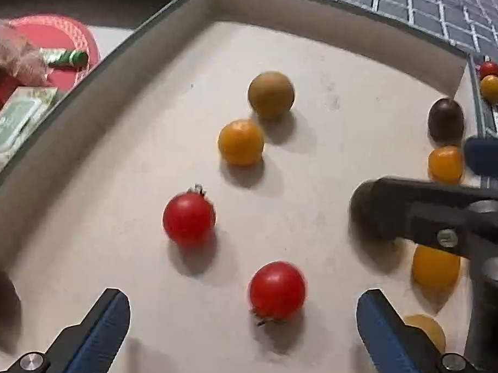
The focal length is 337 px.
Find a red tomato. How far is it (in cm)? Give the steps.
Position in the image: (277, 289)
Edges: (247, 298), (306, 286)
Apparent span = √((306 - 247)² + (298 - 286)²) = 60 px
Actual span ≈ 2.2 cm
Distance = focal length × actual span / apparent span = 337 × 2.2 / 60 = 12.4 cm
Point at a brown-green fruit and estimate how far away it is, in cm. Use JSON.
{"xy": [270, 94], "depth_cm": 16.6}
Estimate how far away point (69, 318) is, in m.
0.127
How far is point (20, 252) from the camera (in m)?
0.139
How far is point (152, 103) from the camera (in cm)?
19.0
